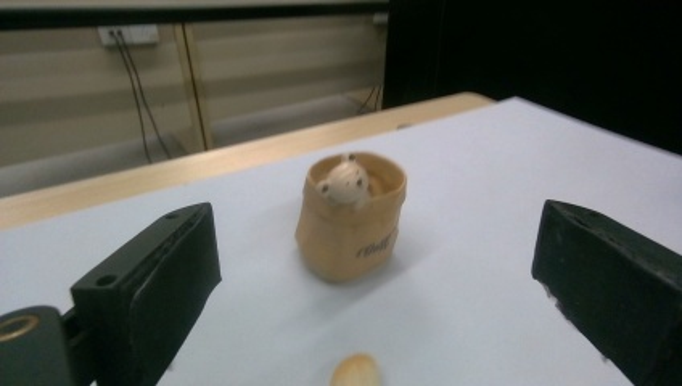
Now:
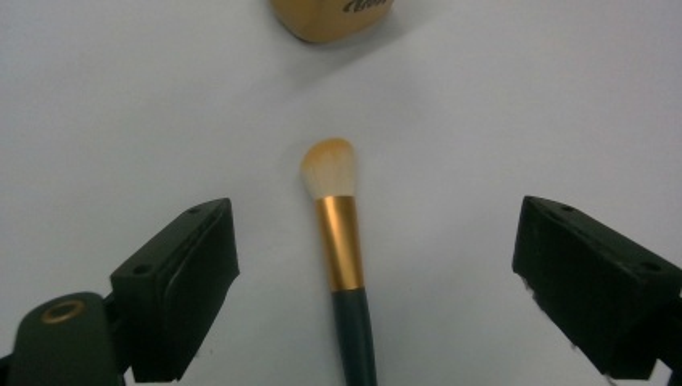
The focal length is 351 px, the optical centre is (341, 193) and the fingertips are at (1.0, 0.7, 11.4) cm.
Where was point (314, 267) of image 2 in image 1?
out of view
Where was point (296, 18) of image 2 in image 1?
[321, 266]
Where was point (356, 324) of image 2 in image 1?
out of view
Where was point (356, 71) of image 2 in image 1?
[372, 300]
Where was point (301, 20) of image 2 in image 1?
[325, 266]
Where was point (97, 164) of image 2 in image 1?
out of view
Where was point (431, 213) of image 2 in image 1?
out of view
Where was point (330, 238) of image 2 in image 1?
out of view
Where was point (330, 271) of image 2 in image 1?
out of view
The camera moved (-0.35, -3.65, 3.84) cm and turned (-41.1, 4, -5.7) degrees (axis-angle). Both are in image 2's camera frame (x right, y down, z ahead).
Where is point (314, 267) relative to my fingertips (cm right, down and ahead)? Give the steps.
In image 1: out of view, so can't triangulate
Depth by eye ≈ 18.1 cm
Right of the camera = (x − centre x) × depth / focal length = (314 − 341) × 18.1 / 351 = -1.4 cm
Down from the camera = (y − centre y) × depth / focal length = (267 − 193) × 18.1 / 351 = 3.8 cm
Offset = (right, down, depth) − fingertips = (-1.4, 3.8, 18.1) − (1.0, 0.7, 11.4) = (-2.4, 3.1, 6.7) cm
If I closed now, would that point be between the fingertips? no
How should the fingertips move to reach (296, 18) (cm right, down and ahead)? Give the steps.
In image 1: (321, 266)
Lens distortion: small
Without the rotation = (321, 266) rotated by (41.1, -4, 5.7) degrees = (297, -9)
Shift in y = -9 − 18 = -27 px
Pixels from centre = -9 − 193 = -202 px
Depth = (focal length × move down − pixels from centre × move ahead) / shift = (351 × (-3.65) − (-202) × 3.84) / (-27) = (-1281.15 − (-775.68)) / (-27) = -505.47 / (-27) = 18.7 cm
Right of the camera = (x − centre x) × depth / focal length = (296 − 341) × 18.7 / 351 = -2.4 cm
Down from the camera = (y − centre y) × depth / focal length = (18 − 193) × 18.7 / 351 = -9.3 cm
Offset = (right, down, depth) − fingertips = (-2.4, -9.3, 18.7) − (1.0, 0.7, 11.4) = (-3.4, -10.0, 7.3) cm
If I closed now, would that point be between the fingertips? no
